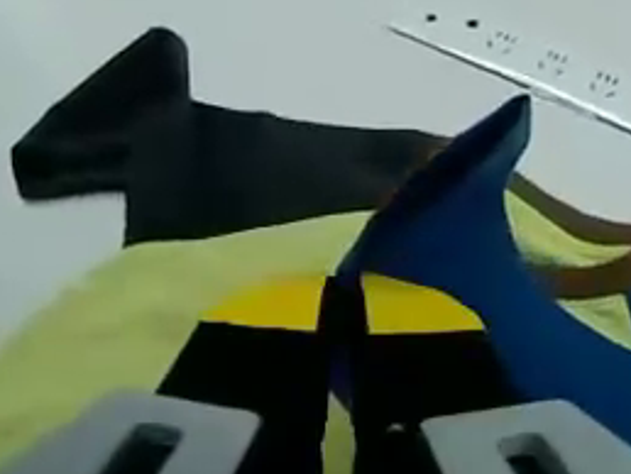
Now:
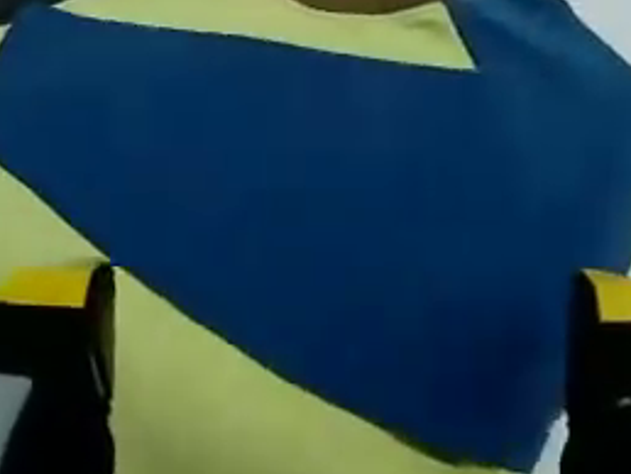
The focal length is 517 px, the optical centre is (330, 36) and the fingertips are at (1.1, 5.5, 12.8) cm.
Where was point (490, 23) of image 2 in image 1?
out of view
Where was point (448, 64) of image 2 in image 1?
[623, 349]
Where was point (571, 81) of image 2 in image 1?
out of view
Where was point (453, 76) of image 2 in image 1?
[626, 361]
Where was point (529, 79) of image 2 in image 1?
out of view
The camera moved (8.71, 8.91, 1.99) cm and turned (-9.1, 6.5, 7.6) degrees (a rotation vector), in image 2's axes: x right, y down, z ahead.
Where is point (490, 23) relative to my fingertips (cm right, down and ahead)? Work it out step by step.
In image 1: out of view, so can't triangulate
Depth by eye: about 21.0 cm
Right of the camera: about 6.7 cm
Down from the camera: about -0.5 cm
Offset = (right, down, depth) - fingertips = (6.7, -0.5, 21.0) - (1.1, 5.5, 12.8) = (5.6, -6.0, 8.2) cm
Between the fingers? no
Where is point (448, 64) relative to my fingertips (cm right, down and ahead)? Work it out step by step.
In image 1: (623, 349)
Lens distortion: too large to triangulate
Depth by eye: about 19.9 cm
Right of the camera = (x - centre x) * depth / focal length = (448 - 330) * 19.9 / 517 = 4.5 cm
Down from the camera = (y - centre y) * depth / focal length = (64 - 36) * 19.9 / 517 = 1.1 cm
Offset = (right, down, depth) - fingertips = (4.5, 1.1, 19.9) - (1.1, 5.5, 12.8) = (3.4, -4.4, 7.1) cm
Between the fingers? no
